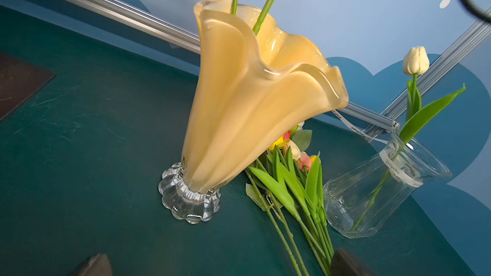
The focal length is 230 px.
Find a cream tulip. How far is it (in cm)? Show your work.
Position in the image: (416, 61)
Edges: (413, 47), (417, 74)
Size in the image = √((417 − 413)² + (74 − 47)²) = 27 px
Real size ≈ 4.1 cm
Depth = focal length × real size / size in the image = 230 × 4.1 / 27 = 34.9 cm
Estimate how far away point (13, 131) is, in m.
0.262
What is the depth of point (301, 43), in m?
0.232
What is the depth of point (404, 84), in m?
0.747
